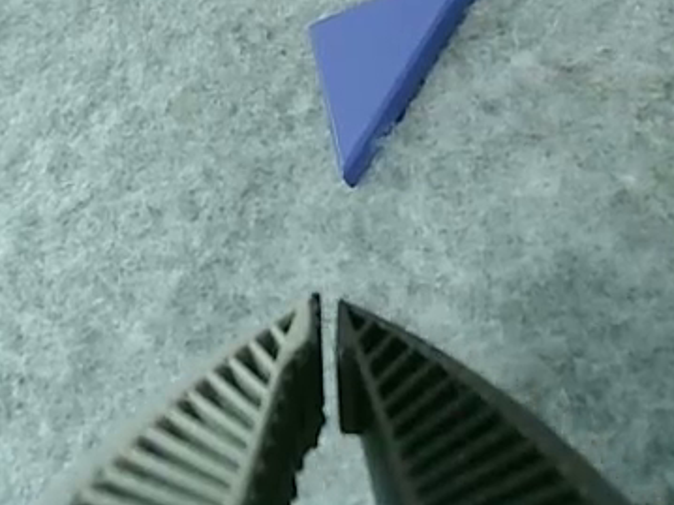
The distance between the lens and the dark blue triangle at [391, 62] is 198 millimeters.
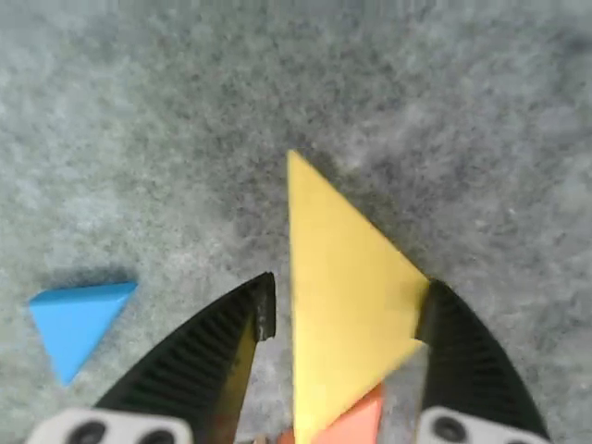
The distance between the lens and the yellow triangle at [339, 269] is 109 millimeters.
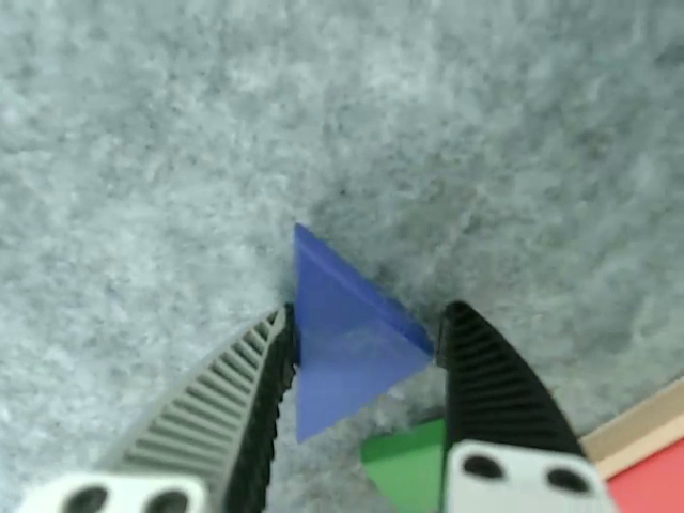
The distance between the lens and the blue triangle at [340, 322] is 119 millimeters.
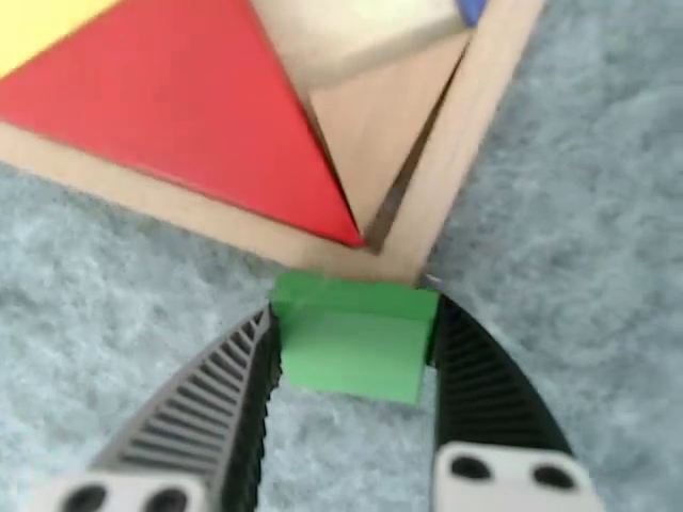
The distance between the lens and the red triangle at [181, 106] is 103 millimeters.
